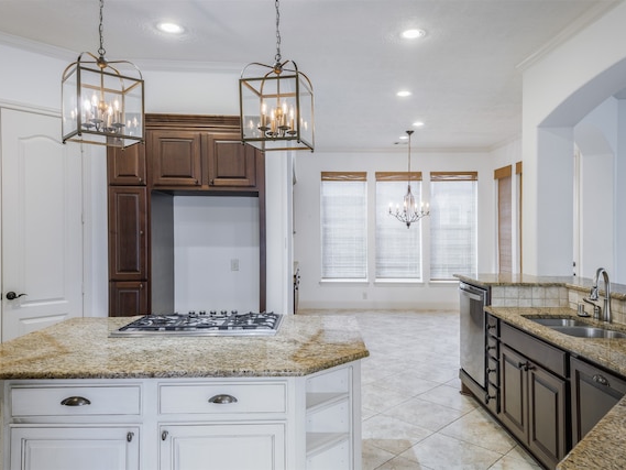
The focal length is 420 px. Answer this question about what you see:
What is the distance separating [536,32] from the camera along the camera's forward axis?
124 inches

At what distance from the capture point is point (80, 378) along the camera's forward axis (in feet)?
5.40

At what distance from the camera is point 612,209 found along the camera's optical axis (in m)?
4.60

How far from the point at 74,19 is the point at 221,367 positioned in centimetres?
284

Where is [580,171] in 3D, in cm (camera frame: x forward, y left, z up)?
(509, -329, 79)

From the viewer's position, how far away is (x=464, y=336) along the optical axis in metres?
3.69

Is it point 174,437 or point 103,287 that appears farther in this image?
point 103,287

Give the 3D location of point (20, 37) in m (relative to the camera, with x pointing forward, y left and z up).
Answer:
(3.31, 2.29, 1.54)

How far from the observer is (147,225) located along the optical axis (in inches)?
135

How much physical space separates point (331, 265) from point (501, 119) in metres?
3.73

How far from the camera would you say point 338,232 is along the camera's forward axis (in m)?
7.71

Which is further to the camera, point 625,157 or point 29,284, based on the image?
point 625,157

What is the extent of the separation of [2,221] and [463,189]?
6.81m

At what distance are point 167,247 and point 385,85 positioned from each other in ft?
8.83

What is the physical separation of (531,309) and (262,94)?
97.7 inches

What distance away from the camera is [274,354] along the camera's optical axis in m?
1.82

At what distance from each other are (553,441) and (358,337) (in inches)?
49.6

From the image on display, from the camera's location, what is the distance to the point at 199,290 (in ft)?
12.7

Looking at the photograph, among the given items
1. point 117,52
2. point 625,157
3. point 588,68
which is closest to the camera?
point 588,68

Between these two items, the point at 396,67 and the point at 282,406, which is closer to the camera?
the point at 282,406

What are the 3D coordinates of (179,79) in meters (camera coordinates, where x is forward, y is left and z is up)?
(3.87, 1.22, 1.43)

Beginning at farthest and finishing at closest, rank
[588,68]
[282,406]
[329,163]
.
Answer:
[329,163]
[588,68]
[282,406]

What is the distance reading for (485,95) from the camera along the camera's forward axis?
4.63m
